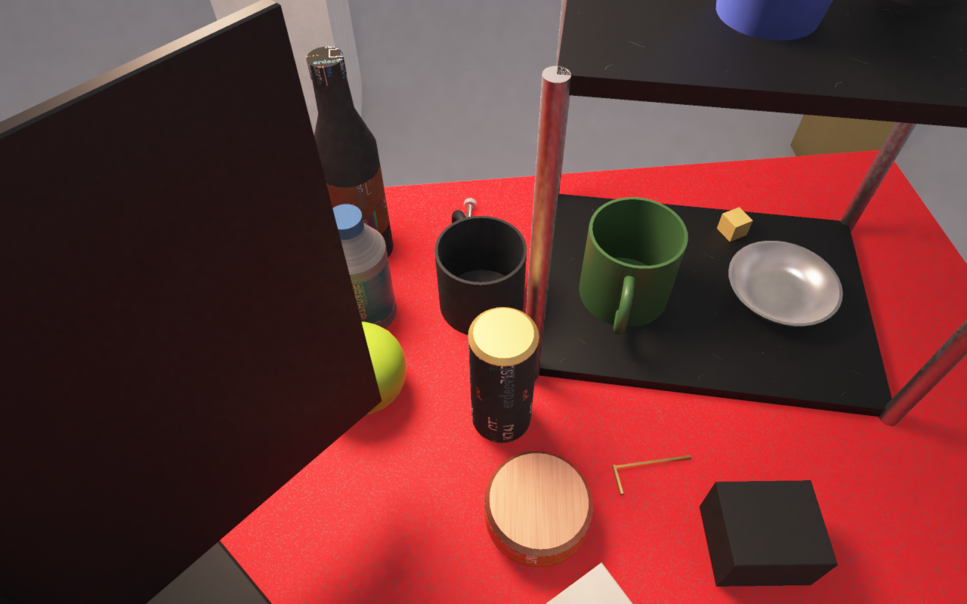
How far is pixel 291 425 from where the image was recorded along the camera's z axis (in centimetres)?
44.4

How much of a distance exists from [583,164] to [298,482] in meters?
1.789

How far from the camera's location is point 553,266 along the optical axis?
70.3 centimetres

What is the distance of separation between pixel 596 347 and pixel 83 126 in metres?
0.484

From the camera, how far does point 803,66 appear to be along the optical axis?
1.267 ft

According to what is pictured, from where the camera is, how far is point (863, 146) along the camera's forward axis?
2075 mm

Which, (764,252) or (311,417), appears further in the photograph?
(764,252)

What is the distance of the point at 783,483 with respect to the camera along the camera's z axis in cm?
51.7

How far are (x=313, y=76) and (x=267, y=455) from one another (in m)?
0.307

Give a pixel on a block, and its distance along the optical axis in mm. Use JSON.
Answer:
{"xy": [734, 224], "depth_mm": 707}

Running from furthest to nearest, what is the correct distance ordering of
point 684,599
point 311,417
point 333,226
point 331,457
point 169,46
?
point 331,457
point 684,599
point 311,417
point 333,226
point 169,46

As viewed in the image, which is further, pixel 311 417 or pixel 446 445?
pixel 446 445

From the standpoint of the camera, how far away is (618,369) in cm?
62.7

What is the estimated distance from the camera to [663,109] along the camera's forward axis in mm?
2368

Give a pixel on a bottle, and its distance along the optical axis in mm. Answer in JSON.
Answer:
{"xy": [347, 143], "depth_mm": 600}

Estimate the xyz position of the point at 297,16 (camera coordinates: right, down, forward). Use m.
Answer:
(-0.472, -0.724, 1.726)

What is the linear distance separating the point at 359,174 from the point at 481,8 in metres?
2.413

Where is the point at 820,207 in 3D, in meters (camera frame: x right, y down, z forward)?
(0.381, -0.107, 0.771)

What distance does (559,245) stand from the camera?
2.364 feet
